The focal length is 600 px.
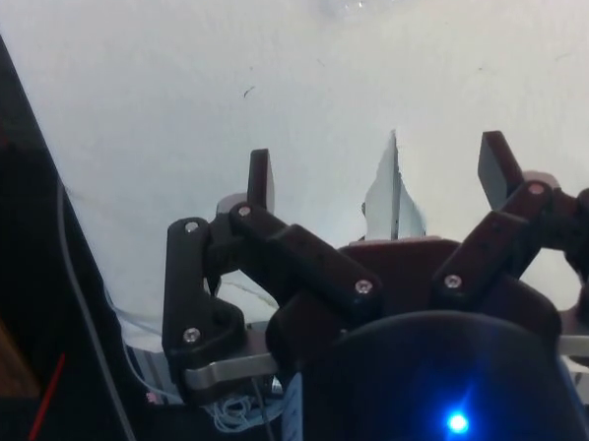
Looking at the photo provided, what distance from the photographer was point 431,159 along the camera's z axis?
645 mm

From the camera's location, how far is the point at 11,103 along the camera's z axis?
5.151 ft

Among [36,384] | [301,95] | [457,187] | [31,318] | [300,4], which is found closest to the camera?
[300,4]

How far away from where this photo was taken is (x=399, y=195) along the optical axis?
26.67 inches

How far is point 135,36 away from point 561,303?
60.3 centimetres

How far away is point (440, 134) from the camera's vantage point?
2.048 ft

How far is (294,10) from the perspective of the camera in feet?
1.803

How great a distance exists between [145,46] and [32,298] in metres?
0.807

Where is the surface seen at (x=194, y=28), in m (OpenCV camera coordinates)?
(-0.093, -0.179, 0.566)

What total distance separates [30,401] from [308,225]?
0.645m

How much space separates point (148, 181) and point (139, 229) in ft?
0.254

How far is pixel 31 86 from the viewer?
0.615 m

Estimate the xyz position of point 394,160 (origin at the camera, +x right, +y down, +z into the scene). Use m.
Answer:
(0.108, -0.064, 0.645)

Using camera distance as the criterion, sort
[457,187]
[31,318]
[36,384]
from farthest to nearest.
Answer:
[31,318]
[36,384]
[457,187]

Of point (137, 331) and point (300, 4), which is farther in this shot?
point (137, 331)

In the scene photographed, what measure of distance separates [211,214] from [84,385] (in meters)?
0.531

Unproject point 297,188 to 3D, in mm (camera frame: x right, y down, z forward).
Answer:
(4, -36, 679)

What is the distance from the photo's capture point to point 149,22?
22.23 inches

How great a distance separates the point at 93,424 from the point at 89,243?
40.5cm

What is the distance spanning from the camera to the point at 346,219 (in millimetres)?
703

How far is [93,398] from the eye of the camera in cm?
103.9

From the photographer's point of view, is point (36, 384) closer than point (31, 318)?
Yes

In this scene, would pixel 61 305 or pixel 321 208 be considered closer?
pixel 321 208
